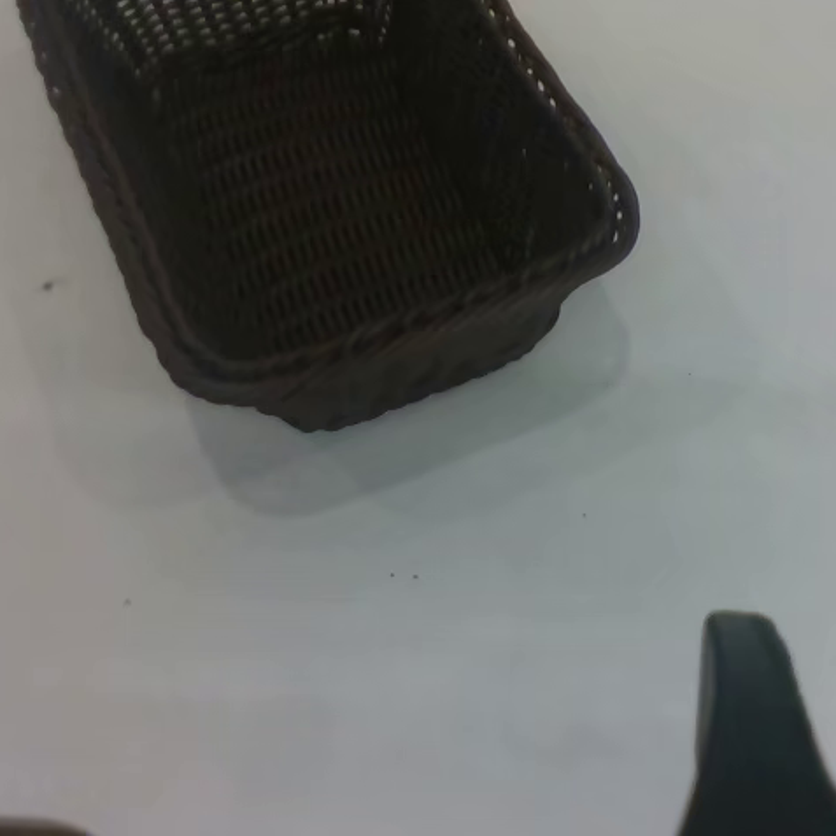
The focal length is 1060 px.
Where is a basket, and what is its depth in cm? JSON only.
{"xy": [325, 225], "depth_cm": 53.0}
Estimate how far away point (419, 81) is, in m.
0.55
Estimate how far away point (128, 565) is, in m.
0.45
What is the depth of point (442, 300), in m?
0.41
